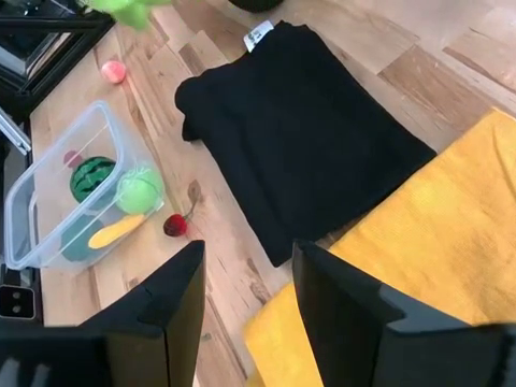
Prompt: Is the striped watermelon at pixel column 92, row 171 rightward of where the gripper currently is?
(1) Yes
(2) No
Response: (2) No

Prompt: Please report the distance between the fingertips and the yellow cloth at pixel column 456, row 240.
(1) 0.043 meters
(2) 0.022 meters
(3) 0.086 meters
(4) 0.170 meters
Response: (4) 0.170 meters

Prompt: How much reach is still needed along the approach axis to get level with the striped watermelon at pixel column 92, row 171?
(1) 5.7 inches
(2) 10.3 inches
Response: (2) 10.3 inches

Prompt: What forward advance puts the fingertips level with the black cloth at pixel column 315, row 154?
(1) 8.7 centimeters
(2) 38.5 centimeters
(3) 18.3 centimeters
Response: (3) 18.3 centimeters

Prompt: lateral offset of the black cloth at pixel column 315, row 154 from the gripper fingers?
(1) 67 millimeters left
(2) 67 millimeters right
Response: (2) 67 millimeters right

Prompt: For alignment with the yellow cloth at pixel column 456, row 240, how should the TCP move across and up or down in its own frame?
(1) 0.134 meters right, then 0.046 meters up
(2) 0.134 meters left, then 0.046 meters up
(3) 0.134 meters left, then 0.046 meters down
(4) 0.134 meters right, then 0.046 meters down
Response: (4) 0.134 meters right, then 0.046 meters down

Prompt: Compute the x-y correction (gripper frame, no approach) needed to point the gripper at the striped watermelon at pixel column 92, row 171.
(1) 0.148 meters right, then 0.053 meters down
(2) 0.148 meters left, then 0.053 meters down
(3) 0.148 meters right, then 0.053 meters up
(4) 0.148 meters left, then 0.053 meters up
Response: (2) 0.148 meters left, then 0.053 meters down

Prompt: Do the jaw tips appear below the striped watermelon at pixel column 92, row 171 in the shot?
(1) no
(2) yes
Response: (2) yes

